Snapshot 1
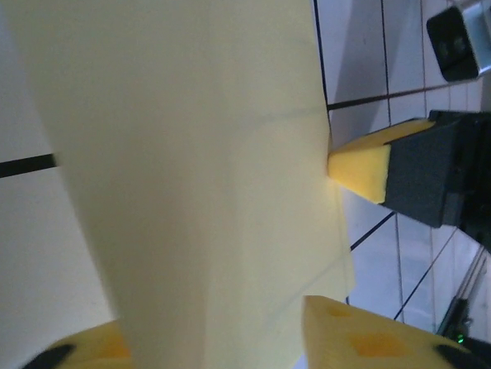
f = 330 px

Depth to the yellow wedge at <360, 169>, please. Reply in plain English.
0.187 meters or so.
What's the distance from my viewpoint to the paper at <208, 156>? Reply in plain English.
Maybe 0.138 meters.
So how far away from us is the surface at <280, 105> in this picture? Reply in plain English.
Close to 0.171 meters.
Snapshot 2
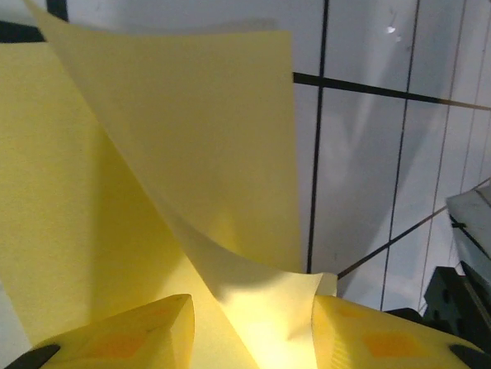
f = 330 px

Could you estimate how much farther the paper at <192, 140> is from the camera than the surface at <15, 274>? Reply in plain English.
0.027 meters behind.
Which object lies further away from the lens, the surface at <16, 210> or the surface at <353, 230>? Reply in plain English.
the surface at <353, 230>
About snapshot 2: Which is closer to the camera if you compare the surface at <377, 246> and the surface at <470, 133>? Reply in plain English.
The surface at <377, 246> sits closer.
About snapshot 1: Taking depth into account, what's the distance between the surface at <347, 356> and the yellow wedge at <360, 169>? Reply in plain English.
About 0.141 meters apart.
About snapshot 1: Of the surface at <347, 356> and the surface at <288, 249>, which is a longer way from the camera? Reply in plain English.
The surface at <288, 249> is farther.
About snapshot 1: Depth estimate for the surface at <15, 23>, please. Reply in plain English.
Somewhere near 0.090 meters.
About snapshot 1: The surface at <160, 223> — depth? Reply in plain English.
Estimated at 0.123 meters.
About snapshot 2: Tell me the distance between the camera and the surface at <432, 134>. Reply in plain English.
Its depth is about 0.258 meters.
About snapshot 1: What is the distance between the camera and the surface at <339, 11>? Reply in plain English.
Depth: 0.211 meters.
